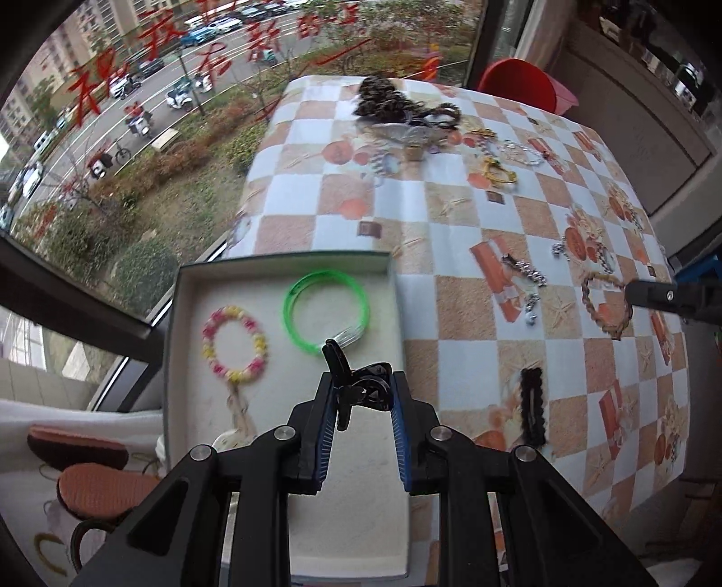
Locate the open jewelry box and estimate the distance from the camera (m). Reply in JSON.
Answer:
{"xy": [174, 361], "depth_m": 0.215}

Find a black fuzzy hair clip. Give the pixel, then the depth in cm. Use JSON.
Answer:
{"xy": [531, 404], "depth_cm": 23.1}

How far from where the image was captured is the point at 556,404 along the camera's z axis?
234 mm

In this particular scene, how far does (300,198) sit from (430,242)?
0.16m

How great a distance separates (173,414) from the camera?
0.20 metres

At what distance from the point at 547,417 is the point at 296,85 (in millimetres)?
665

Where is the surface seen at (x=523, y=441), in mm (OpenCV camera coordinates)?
(159, 133, 222)

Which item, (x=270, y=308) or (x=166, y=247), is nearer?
(x=270, y=308)

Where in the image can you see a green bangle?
(326,312)

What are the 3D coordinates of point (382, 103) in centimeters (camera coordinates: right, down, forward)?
(2.7, -30.1, 32.8)

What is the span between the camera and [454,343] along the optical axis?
255mm

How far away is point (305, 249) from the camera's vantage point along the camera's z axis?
0.919 ft

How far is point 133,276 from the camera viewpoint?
3.284ft

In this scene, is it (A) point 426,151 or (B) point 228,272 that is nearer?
(B) point 228,272

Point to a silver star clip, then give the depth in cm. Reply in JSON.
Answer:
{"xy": [524, 269], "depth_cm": 28.0}

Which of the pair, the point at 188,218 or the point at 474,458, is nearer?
the point at 474,458

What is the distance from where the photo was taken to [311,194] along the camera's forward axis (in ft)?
1.00

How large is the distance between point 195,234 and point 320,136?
1009mm

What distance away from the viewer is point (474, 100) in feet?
1.34

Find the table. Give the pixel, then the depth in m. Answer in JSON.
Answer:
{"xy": [451, 217], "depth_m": 0.303}

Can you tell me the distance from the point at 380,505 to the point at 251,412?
0.14m

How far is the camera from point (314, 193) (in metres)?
0.30

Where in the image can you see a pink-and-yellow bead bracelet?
[235, 344]
